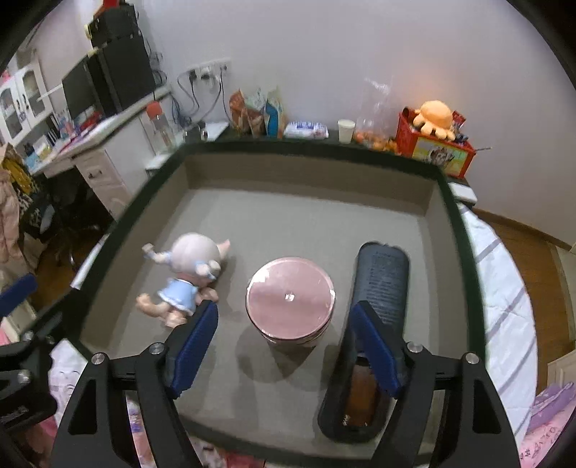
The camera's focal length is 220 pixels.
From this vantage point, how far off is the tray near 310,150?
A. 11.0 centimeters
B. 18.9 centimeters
B

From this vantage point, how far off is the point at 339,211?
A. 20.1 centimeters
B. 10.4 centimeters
A

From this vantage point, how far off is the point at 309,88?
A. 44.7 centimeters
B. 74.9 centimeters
B

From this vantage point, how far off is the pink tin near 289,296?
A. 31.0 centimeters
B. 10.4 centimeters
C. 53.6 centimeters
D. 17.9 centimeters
B

